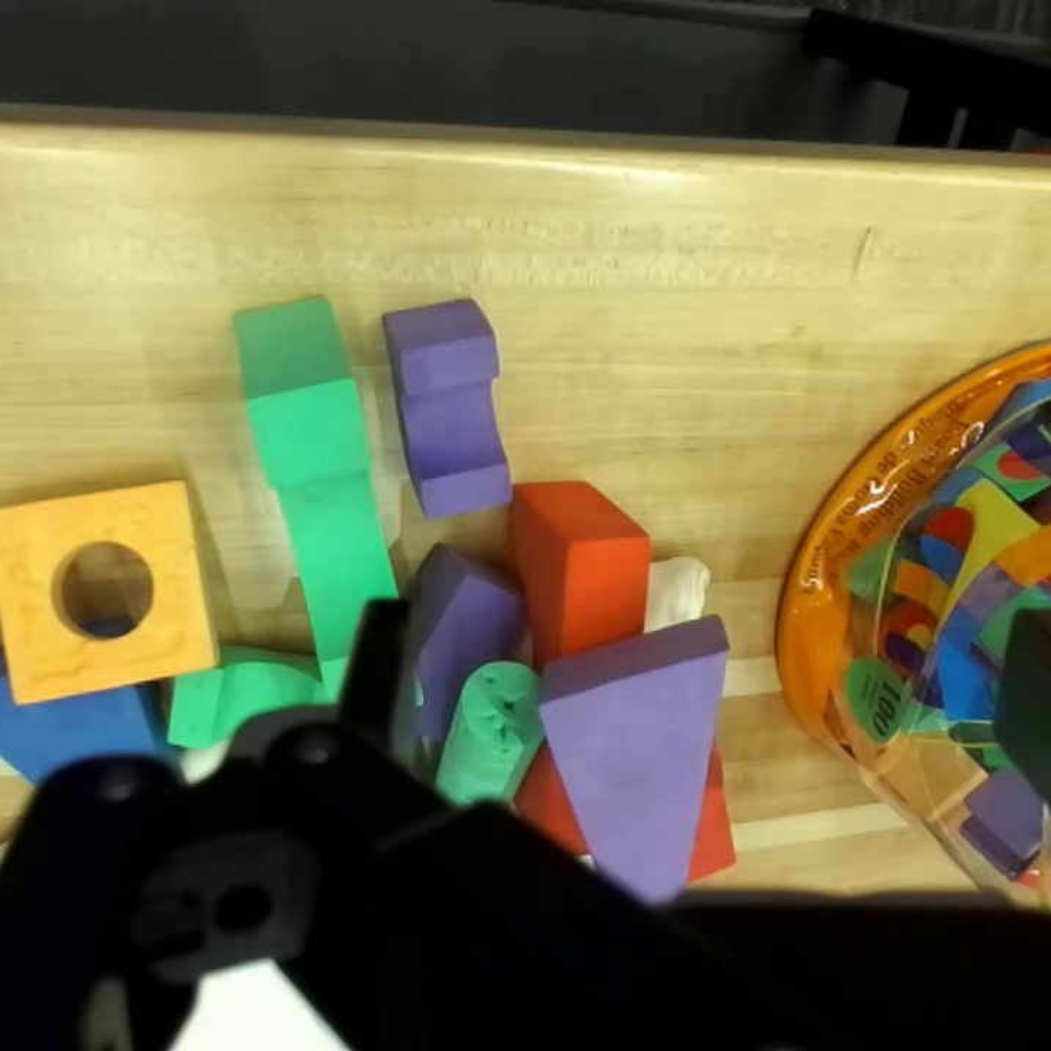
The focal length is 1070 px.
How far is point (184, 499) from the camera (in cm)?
41.5
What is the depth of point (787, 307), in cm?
47.1
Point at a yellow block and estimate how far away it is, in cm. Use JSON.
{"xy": [64, 661], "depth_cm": 40.4}
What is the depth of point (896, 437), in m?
0.512
